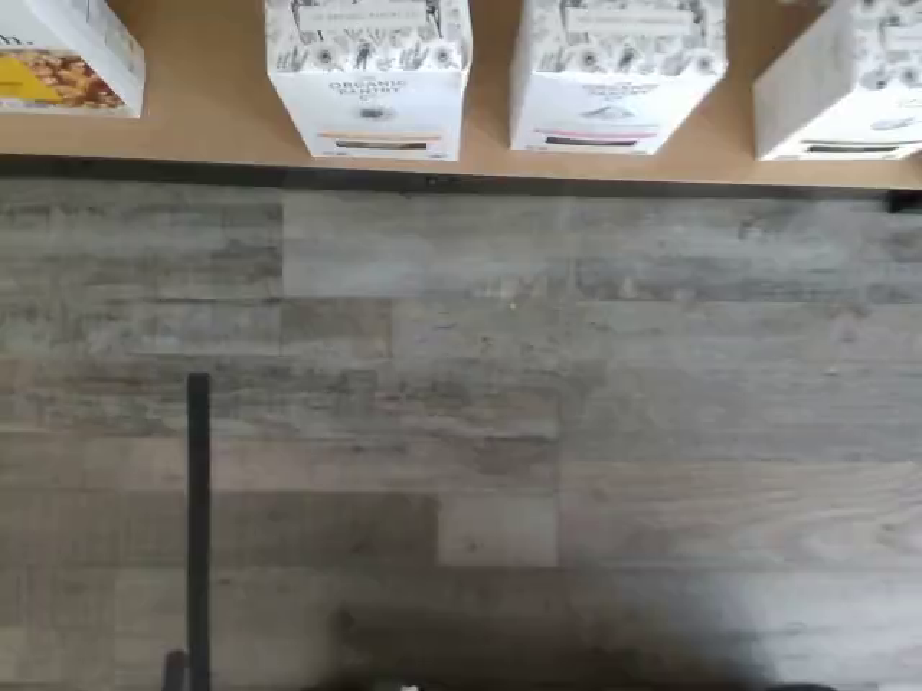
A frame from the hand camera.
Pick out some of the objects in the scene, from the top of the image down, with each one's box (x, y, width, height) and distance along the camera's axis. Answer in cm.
1. white and yellow box: [265, 0, 208, 161]; 53.7 cm
2. white and yellow box: [510, 0, 218, 155]; 54.2 cm
3. white and yellow box: [0, 0, 146, 118]; 58.0 cm
4. white and yellow box: [753, 0, 169, 161]; 54.9 cm

